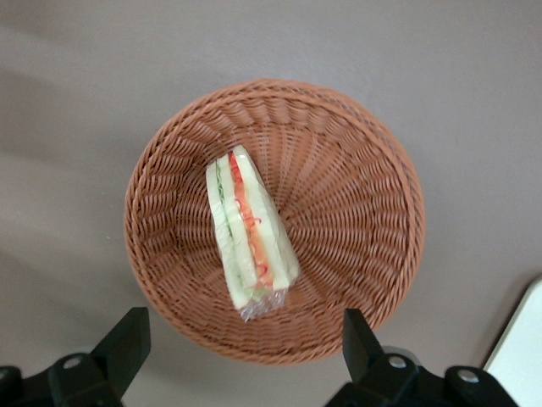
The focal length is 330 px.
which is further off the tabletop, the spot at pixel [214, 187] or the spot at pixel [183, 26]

spot at pixel [214, 187]

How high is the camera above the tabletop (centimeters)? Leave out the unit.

35.8

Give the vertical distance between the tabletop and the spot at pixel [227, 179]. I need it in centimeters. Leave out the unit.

5.5

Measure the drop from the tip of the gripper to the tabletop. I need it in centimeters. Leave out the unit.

21.3

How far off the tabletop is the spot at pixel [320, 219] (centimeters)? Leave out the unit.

1.5

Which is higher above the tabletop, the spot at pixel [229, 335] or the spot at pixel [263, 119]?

spot at pixel [229, 335]

